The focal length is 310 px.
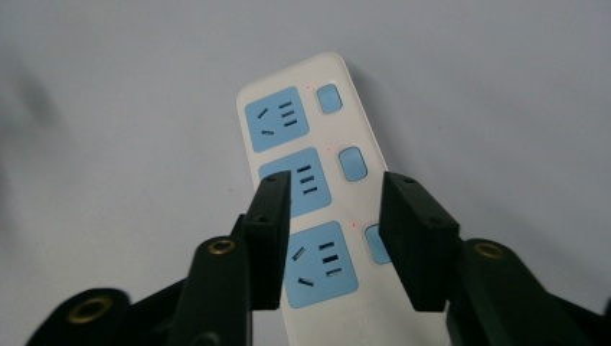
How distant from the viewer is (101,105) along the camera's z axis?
26.7 centimetres

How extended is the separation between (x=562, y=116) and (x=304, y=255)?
156 millimetres

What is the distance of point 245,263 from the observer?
0.065 meters

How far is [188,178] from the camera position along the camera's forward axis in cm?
22.0

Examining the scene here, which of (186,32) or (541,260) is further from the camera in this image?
(186,32)

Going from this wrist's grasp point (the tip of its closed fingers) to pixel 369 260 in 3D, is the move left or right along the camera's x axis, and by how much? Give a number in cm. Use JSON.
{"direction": "right", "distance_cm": 2.1}

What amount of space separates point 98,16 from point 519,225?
1.286 feet

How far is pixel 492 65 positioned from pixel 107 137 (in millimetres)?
284

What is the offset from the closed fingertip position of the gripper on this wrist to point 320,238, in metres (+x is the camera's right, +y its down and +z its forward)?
(-0.001, 0.025, 0.040)

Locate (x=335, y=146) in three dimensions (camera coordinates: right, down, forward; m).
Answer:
(0.016, -0.014, 0.166)

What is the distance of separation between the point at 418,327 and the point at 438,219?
0.081m

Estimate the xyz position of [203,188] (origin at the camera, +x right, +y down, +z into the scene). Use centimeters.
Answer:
(-6.9, 1.0, 21.4)

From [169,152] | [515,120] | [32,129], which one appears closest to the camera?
[515,120]

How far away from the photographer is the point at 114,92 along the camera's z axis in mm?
268

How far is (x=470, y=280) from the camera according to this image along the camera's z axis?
0.062 meters

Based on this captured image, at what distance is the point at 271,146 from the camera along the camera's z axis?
0.176 metres

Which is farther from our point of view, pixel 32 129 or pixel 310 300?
pixel 32 129

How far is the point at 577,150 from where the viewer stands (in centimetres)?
15.9

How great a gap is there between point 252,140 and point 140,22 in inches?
7.99

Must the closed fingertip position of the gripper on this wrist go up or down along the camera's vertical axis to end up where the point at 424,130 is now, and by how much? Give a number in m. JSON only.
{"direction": "up", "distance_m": 0.032}

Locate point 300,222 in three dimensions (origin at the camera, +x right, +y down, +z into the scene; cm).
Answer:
(-0.2, 2.5, 15.8)

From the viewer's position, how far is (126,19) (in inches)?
11.60

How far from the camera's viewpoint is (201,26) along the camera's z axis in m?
0.263

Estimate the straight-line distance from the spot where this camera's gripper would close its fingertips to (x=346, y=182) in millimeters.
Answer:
47

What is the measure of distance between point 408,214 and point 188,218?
0.549ft

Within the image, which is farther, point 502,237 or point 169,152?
point 169,152

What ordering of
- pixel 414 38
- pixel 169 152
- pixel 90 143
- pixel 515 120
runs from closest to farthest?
pixel 515 120 < pixel 414 38 < pixel 169 152 < pixel 90 143
